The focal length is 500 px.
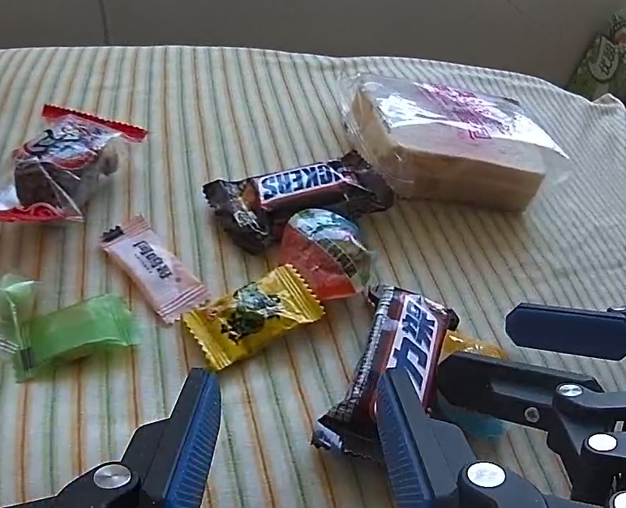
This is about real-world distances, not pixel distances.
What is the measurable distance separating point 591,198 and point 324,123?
0.194 m

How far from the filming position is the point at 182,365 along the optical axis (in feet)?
0.538

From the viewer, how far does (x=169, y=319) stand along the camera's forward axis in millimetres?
174

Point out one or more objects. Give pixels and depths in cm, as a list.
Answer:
- brownie packet (64, 168): 17.2 cm
- orange round packet (328, 249): 19.4 cm

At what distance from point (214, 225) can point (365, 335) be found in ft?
0.258

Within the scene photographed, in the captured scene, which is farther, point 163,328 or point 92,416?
point 163,328

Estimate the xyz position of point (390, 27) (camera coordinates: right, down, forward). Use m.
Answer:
(0.120, -0.344, 0.701)

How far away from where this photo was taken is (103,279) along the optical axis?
7.01 inches

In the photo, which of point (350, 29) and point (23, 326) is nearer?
point (23, 326)

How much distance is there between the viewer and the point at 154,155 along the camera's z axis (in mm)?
230

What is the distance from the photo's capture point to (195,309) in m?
0.180

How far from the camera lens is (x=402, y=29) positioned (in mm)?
707

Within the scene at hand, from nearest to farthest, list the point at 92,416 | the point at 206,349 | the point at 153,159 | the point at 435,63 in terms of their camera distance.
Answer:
the point at 92,416 → the point at 206,349 → the point at 153,159 → the point at 435,63

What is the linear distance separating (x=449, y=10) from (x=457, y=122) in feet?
1.906

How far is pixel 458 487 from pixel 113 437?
10.8 centimetres

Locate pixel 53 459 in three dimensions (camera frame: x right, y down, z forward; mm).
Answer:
(-78, 62, 127)

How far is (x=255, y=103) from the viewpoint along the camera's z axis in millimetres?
279

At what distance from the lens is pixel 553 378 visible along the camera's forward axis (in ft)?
0.435
